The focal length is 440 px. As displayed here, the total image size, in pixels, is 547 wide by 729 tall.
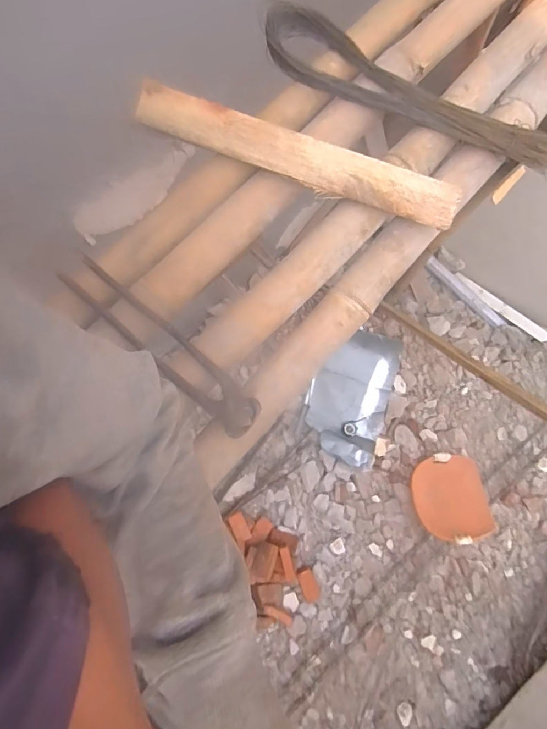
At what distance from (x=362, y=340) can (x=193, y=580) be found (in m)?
2.072

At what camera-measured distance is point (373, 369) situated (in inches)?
90.25

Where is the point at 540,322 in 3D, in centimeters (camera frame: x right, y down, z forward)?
(133.2, -23.4, 219.0)

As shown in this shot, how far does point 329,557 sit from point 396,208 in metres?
2.148

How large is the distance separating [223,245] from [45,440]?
0.391 metres

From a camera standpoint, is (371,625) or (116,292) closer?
(116,292)

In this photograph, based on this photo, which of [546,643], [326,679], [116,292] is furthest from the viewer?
[326,679]

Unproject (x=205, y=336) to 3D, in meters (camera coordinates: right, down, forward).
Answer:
(-0.082, -0.039, 0.527)

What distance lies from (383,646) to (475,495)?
81.2cm

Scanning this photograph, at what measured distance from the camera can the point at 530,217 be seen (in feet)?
5.864

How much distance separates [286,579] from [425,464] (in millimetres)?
877

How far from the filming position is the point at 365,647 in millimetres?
2277

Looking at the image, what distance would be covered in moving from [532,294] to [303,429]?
4.299 feet

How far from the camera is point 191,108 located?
0.496 metres

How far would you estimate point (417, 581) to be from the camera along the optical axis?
7.443ft

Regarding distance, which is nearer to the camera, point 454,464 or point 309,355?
point 309,355

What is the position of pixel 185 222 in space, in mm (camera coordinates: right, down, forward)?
(-116, -190, 547)

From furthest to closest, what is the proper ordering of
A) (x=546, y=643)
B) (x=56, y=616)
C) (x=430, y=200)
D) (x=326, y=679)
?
(x=326, y=679), (x=546, y=643), (x=430, y=200), (x=56, y=616)

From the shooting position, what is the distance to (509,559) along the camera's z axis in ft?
7.256

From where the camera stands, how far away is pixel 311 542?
2.345 m

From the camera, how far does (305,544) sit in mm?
2347

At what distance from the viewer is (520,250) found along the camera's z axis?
6.476ft

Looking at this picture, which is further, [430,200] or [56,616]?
[430,200]
